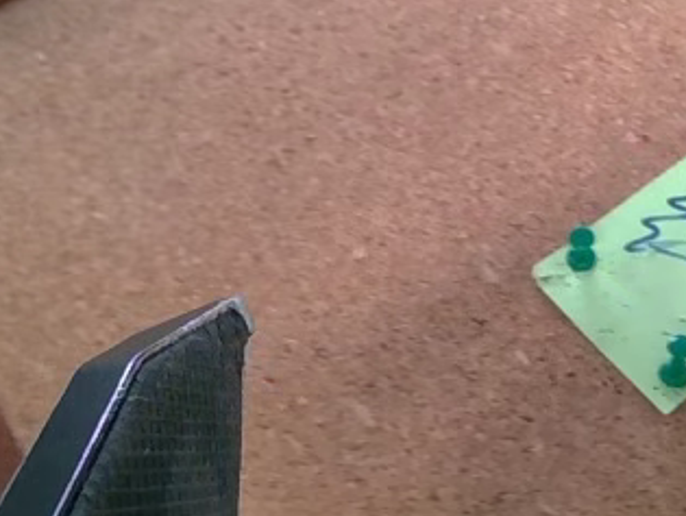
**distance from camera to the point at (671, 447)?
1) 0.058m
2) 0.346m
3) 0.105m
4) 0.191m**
4

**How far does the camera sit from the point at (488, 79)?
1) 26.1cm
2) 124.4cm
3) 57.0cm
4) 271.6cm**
1

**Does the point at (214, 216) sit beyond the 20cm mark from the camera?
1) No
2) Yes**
2

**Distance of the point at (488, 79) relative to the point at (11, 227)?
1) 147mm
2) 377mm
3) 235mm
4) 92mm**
1

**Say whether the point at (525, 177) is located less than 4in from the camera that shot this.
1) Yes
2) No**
2

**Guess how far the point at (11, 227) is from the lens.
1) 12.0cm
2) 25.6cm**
2

